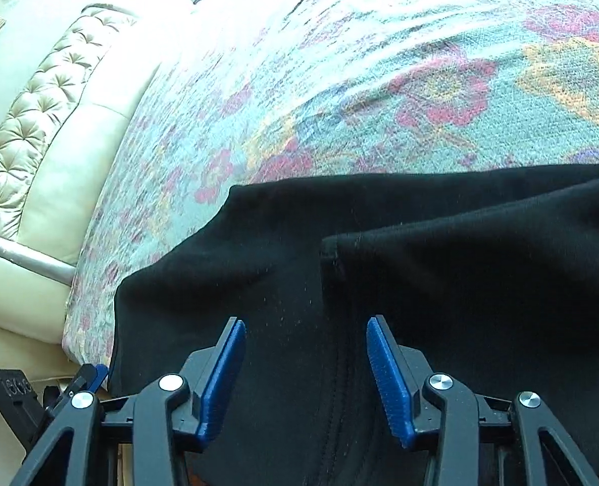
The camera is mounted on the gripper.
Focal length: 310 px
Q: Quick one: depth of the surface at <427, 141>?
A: It's roughly 6.6 inches from the lens.
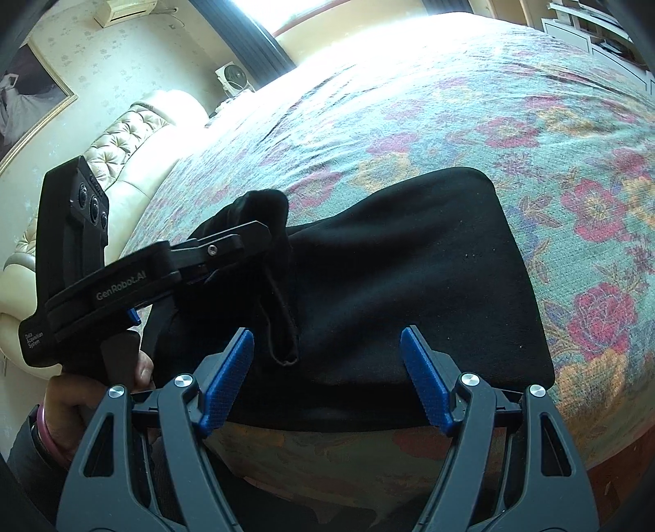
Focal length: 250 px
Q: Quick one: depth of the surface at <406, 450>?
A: It's roughly 4.9 inches from the lens.
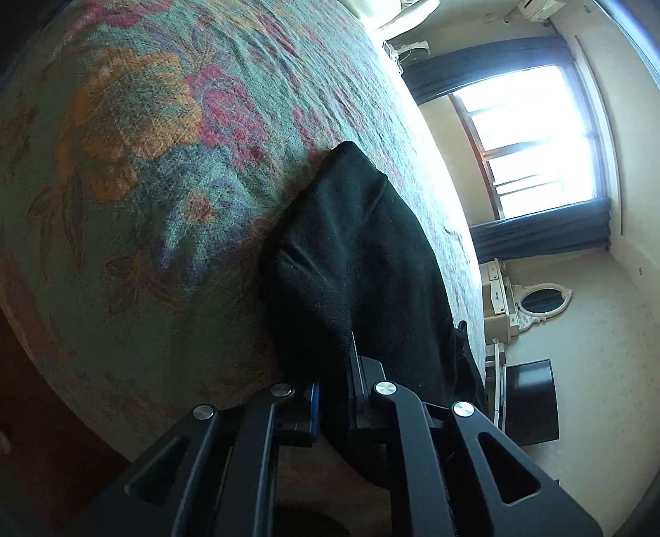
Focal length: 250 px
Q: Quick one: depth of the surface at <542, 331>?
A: It's roughly 78.3 inches from the lens.
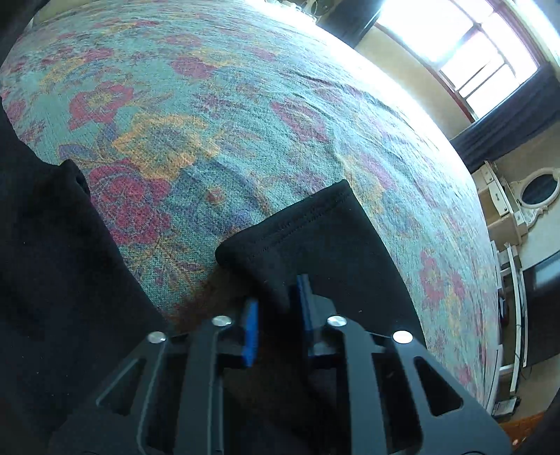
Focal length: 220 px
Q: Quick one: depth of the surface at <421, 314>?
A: It's roughly 6.5 inches from the lens.
